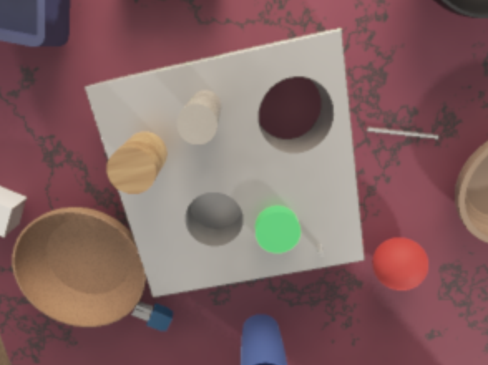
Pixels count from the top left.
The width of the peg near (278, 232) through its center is 3.1 centimeters.
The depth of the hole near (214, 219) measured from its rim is 3.2 centimeters.
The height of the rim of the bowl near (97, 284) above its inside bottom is 2.5 centimeters.
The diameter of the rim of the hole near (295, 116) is 4.9 centimeters.
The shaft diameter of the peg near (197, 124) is 2.0 centimeters.
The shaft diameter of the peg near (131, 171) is 2.8 centimeters.
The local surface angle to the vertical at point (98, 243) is 90 deg.
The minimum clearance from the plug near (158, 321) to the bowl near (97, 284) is 1.0 centimeters.
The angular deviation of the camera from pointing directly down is 17 deg.
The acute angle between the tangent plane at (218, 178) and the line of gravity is 90 deg.
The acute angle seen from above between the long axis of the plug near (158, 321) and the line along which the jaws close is 25 deg.
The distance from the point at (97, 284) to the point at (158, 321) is 6.3 centimeters.
